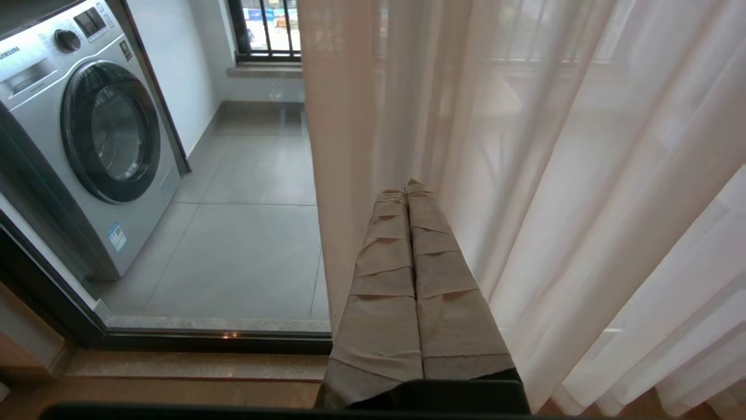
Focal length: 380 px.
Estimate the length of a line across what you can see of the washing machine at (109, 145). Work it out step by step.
Actual size ≈ 72.5 cm
Opposite edges: (38, 23), (156, 224)
Apparent size = sqrt((156 - 38)^2 + (224 - 23)^2) = 233 px
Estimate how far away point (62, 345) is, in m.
1.082
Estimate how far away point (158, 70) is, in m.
1.426
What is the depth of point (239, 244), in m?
1.442
